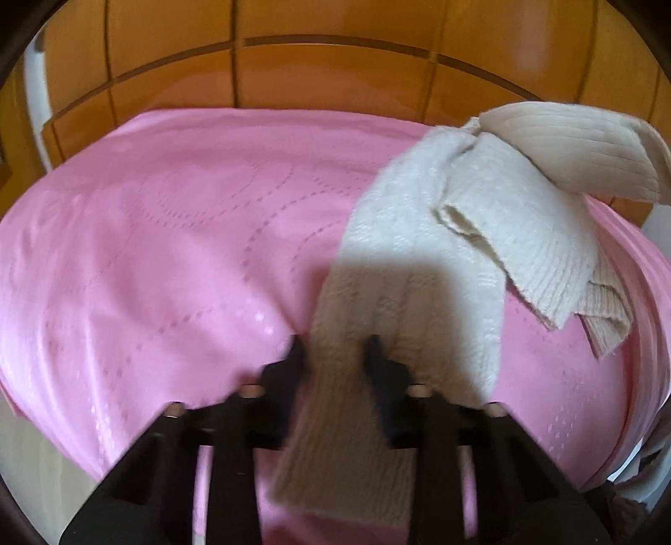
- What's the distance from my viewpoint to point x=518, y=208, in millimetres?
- 141 millimetres
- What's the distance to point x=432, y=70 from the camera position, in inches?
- 14.0 inches
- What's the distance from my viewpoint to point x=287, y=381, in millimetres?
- 87 millimetres
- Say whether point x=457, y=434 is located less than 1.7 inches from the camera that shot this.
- no
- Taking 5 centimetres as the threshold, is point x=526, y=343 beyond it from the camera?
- yes
